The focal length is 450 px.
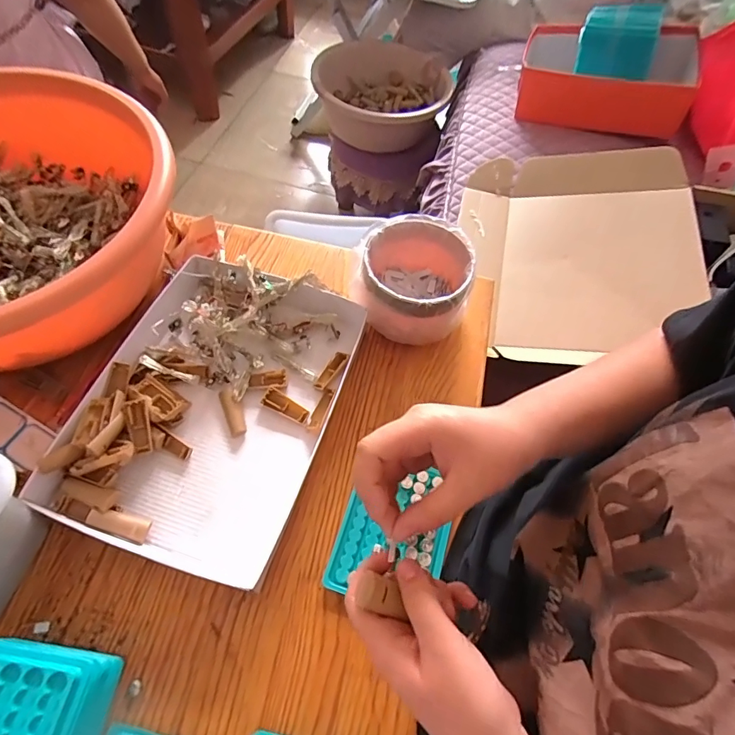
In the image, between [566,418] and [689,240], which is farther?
[689,240]

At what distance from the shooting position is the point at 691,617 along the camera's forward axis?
0.665ft

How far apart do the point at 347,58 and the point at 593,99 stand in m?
0.66

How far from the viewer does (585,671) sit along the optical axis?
26.4 centimetres

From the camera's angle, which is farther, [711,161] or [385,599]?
[711,161]

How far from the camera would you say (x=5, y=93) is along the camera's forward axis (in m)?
0.50

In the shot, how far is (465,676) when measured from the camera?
246mm

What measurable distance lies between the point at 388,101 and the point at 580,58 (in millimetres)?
416

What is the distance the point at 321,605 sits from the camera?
15.02 inches

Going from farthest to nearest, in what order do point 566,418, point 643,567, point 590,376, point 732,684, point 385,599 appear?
1. point 590,376
2. point 566,418
3. point 385,599
4. point 643,567
5. point 732,684

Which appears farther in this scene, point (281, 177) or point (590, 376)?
point (281, 177)

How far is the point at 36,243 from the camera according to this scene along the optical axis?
1.554ft

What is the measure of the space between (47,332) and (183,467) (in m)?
0.18

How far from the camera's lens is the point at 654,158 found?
27.80 inches

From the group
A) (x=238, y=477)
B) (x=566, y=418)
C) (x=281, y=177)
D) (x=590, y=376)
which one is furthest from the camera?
(x=281, y=177)

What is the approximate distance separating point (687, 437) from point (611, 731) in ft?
0.50

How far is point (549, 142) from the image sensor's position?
90.0 cm

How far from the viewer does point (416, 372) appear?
0.50 m

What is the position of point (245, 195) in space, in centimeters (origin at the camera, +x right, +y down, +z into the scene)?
(-37.4, -52.3, 138.8)

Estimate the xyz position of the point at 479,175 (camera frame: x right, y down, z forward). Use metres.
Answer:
(0.190, -0.327, 0.778)

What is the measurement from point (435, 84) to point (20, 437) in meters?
1.16

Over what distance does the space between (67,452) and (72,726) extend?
19.9 cm

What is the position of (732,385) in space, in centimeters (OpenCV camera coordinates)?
(18.7, 0.9, 23.4)
